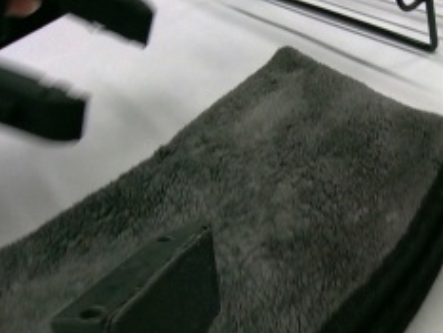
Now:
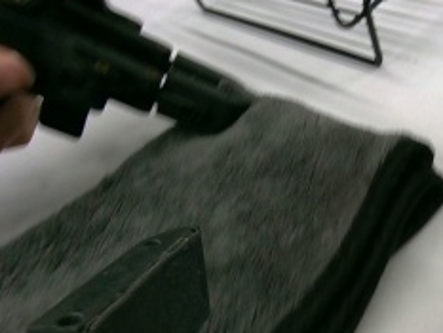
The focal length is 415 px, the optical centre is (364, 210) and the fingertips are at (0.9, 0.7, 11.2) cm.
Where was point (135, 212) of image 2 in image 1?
[193, 184]
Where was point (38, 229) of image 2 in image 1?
[97, 197]
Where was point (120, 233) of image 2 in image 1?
[179, 205]
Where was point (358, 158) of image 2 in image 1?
[424, 141]
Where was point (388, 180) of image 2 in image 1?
out of view
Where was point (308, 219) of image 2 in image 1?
[373, 200]
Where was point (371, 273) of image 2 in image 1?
[439, 253]
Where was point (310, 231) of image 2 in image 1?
[375, 211]
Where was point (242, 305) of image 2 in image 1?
[307, 280]
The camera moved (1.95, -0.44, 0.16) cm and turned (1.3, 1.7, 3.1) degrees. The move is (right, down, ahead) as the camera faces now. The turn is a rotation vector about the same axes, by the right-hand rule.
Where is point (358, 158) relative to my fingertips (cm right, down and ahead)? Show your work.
Match in image 1: (424, 141)
Lens distortion: small
Corrected for the turn = (424, 141) rotated by (-1.3, -1.7, -3.1) degrees = (408, 148)
Disparity in x = 408 − 358 = 50 px
Pixels from centre = 408 − 364 = 44 px
Depth = (focal length × move right − pixels from centre × move ahead) / disparity = (415 × 1.95 − 44 × 0.16) / 50 = (809.25 − 7.04) / 50 = 802.21 / 50 = 16.0 cm
Right of the camera = (x − centre x) × depth / focal length = (358 − 364) × 16.0 / 415 = -0.2 cm
Down from the camera = (y − centre y) × depth / focal length = (158 − 210) × 16.0 / 415 = -2.0 cm
From the fingertips = (right, down, depth) − fingertips = (-0.2, -2.0, 16.0) − (0.9, 0.7, 11.2) = (-1.1, -2.7, 4.8) cm
Between the fingers? no
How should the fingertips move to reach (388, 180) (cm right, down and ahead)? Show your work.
Match in image 1: out of view, so can't triangulate
Depth by eye ≈ 14.8 cm
Right of the camera = (x − centre x) × depth / focal length = (388 − 364) × 14.8 / 415 = 0.9 cm
Down from the camera = (y − centre y) × depth / focal length = (180 − 210) × 14.8 / 415 = -1.1 cm
From the fingertips = (right, down, depth) − fingertips = (0.9, -1.1, 14.8) − (0.9, 0.7, 11.2) = (0.0, -1.8, 3.6) cm
Between the fingers? no
